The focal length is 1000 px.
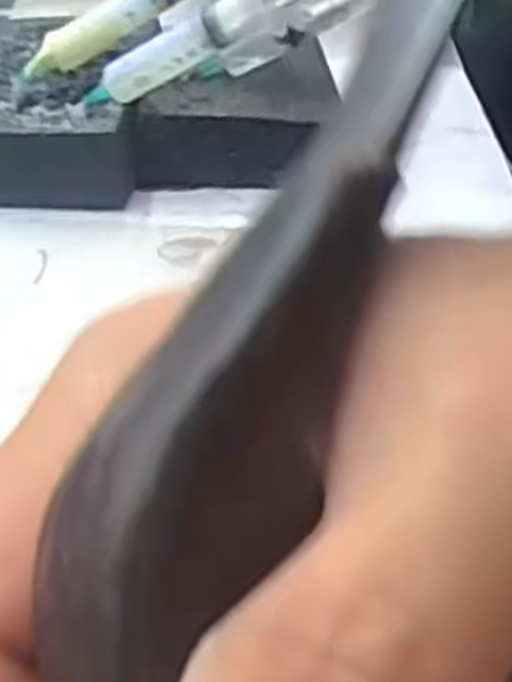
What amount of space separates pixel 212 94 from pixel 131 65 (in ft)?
0.13

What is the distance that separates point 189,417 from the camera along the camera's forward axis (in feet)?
0.32

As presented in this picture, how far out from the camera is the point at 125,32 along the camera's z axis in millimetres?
450

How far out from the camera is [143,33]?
0.45 metres

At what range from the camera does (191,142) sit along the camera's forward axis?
0.41 m

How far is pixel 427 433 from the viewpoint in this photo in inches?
3.90

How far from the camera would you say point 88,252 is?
38.9 centimetres

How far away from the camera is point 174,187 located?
1.382ft

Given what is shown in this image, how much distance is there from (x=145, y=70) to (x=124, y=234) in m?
0.07

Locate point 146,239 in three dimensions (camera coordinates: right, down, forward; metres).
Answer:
(-0.044, -0.040, 0.402)

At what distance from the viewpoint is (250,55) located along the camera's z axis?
0.43m

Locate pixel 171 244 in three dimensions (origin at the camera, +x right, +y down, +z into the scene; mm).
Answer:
(-33, -37, 394)

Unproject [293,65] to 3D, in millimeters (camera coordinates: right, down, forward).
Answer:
(16, -119, 445)

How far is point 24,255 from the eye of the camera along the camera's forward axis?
391 mm
